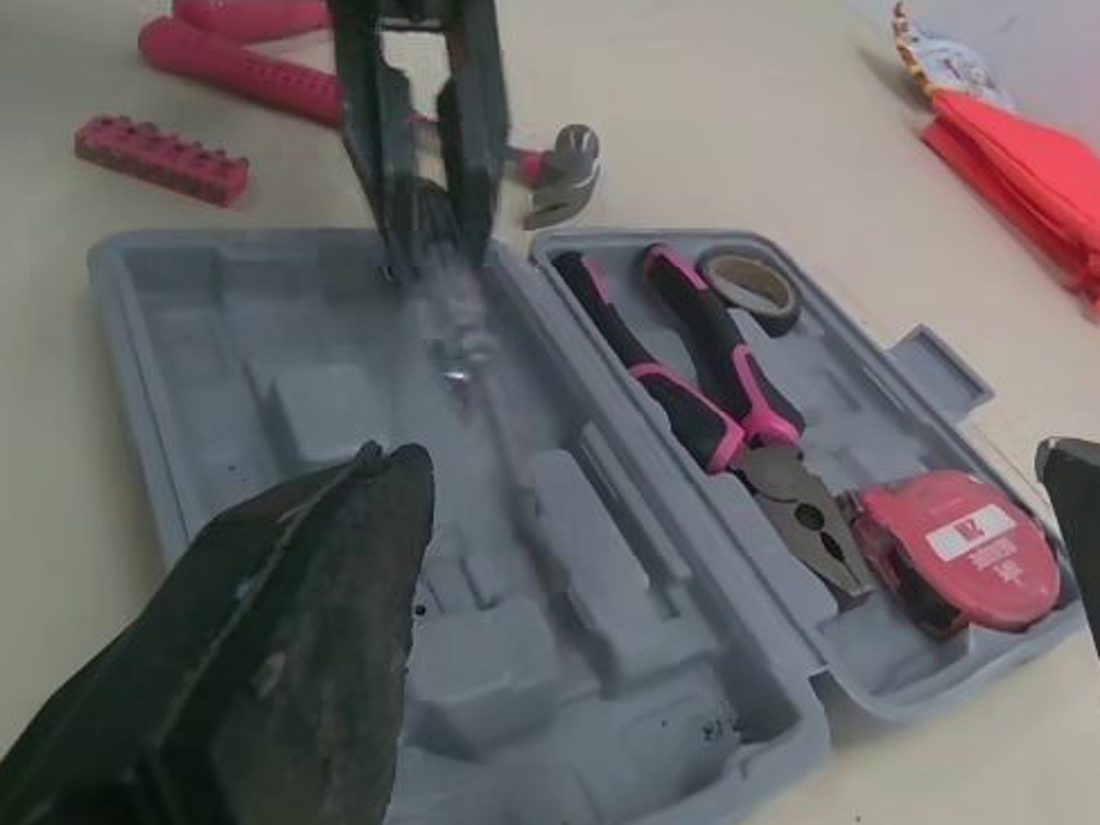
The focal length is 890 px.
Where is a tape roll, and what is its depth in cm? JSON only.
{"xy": [746, 285], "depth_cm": 34.6}
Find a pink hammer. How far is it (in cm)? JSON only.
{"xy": [247, 68], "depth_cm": 33.0}
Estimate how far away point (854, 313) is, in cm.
39.3
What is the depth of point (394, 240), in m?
0.24
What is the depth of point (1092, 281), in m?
0.54
